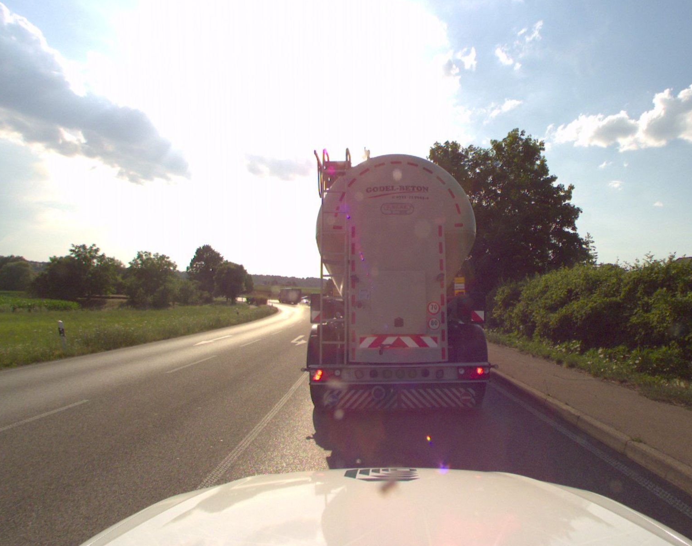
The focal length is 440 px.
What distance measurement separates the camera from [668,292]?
8630mm

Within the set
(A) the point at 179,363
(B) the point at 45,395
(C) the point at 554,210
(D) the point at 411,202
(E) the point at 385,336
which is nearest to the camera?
(E) the point at 385,336

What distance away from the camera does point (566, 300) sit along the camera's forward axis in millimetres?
12464

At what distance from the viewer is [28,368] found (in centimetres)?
1090

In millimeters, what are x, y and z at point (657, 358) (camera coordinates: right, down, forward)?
(5575, 1508, 7468)

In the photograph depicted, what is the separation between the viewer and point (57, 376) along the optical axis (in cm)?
968

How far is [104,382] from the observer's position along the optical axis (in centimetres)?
871

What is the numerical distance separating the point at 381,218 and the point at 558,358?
6.36 m

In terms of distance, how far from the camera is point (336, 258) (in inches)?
273

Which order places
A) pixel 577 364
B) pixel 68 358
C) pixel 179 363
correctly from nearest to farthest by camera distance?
pixel 577 364, pixel 179 363, pixel 68 358

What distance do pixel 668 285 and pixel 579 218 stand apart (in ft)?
55.5

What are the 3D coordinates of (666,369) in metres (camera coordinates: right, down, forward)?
(5.63, 1.66, 7.30)

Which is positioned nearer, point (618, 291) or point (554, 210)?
point (618, 291)

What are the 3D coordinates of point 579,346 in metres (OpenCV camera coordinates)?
(5.65, 1.75, 10.19)

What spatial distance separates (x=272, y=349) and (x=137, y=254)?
71.4m

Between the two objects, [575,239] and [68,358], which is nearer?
[68,358]

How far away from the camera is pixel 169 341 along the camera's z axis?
60.3 ft

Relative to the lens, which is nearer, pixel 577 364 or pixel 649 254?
pixel 577 364

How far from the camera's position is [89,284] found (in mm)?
72088

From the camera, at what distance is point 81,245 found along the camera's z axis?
246ft

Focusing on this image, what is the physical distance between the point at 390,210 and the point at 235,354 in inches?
353

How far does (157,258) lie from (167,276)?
4.03 meters

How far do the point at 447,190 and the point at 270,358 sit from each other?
791cm
